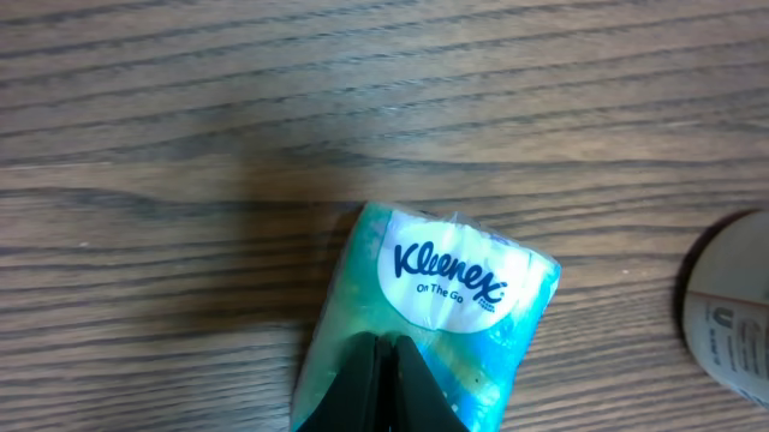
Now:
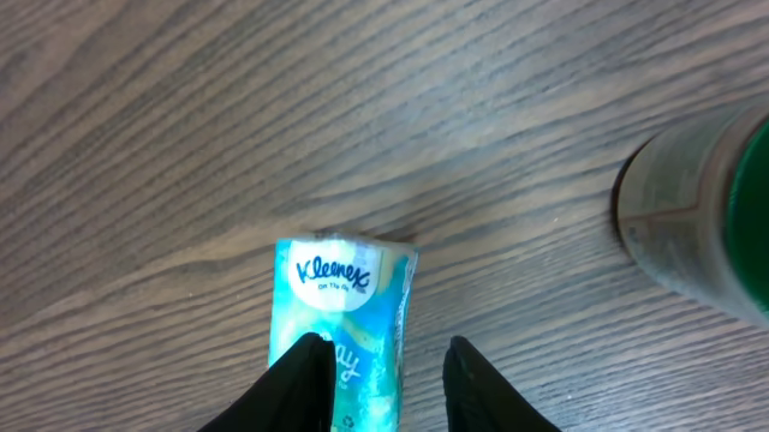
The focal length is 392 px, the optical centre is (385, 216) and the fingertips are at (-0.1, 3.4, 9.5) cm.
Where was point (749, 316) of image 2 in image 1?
out of view
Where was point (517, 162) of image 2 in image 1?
[613, 194]
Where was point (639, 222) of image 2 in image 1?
[747, 308]
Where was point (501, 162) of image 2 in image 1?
[598, 188]
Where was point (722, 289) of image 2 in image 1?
out of view
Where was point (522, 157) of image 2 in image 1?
[620, 190]
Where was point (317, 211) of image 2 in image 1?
[351, 173]
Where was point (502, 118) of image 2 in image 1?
[616, 136]
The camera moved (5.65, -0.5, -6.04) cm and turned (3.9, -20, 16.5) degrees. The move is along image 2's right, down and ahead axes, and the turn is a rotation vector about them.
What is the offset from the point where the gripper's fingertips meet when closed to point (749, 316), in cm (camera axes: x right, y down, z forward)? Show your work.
In image 1: out of view, so can't triangulate
Estimated depth ≈ 9.8 cm
Right of the camera = (x − centre x) × depth / focal length = (749 − 385) × 9.8 / 392 = 9.1 cm
Down from the camera = (y − centre y) × depth / focal length = (316 − 216) × 9.8 / 392 = 2.5 cm
Offset = (right, down, depth) − fingertips = (9.1, 2.5, 9.8) − (-0.1, 3.4, 9.5) = (9.2, -0.9, 0.3) cm
Between the fingers? no
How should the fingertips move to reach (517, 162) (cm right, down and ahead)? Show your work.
In image 1: (613, 194)
Lens distortion: small
Corrected for the turn = (613, 194) rotated by (-3.9, 20, -16.5) degrees = (829, 109)
Parallax in x = 829 − 517 = 312 px
Pixels from centre = 829 − 385 = 444 px
Depth = (focal length × move right − pixels from centre × move ahead) / parallax = (392 × 5.65 − 444 × (-6.04)) / 312 = (2214.8 − (-2681.76)) / 312 = 4896.56 / 312 = 15.7 cm
Right of the camera = (x − centre x) × depth / focal length = (517 − 385) × 15.7 / 392 = 5.3 cm
Down from the camera = (y − centre y) × depth / focal length = (162 − 216) × 15.7 / 392 = -2.2 cm
Offset = (right, down, depth) − fingertips = (5.3, -2.2, 15.7) − (-0.1, 3.4, 9.5) = (5.4, -5.6, 6.2) cm
Between the fingers? no
